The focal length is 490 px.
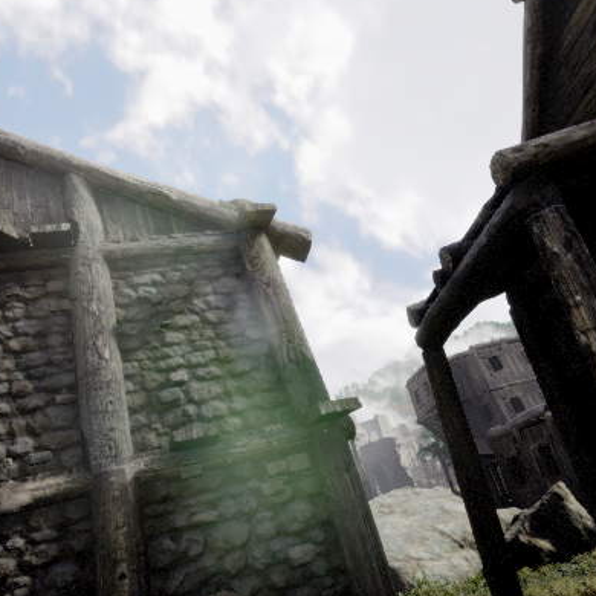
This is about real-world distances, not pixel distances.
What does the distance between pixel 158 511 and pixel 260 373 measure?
1937 millimetres

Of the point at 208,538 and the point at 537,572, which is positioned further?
the point at 537,572

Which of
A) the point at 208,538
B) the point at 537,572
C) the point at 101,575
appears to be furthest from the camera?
the point at 537,572

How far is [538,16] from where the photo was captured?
7377 mm

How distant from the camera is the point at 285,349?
6.40 meters

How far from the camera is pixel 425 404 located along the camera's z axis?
3766 cm

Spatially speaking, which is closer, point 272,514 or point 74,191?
point 272,514

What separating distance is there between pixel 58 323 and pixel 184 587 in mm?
3232

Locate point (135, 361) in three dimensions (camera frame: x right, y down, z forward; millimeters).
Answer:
(-2014, 760, 5908)

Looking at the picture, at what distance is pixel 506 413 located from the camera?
3306cm

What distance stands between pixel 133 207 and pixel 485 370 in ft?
103

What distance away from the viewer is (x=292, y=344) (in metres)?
6.43

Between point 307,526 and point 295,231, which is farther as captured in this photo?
point 295,231

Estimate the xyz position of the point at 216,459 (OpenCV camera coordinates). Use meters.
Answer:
(-0.94, 1.76, 5.57)

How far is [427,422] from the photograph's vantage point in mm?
38983

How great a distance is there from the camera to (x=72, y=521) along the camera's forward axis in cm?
495

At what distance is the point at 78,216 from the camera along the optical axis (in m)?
6.52

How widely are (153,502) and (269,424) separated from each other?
1547 millimetres

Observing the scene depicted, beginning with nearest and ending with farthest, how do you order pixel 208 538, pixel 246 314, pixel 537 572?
pixel 208 538 → pixel 246 314 → pixel 537 572

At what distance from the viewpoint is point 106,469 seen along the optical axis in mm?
5109

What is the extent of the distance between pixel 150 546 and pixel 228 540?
791 millimetres

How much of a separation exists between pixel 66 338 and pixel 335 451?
3.49m

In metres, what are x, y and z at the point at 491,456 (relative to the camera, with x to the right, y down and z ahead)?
(7.46, 6.11, 21.10)
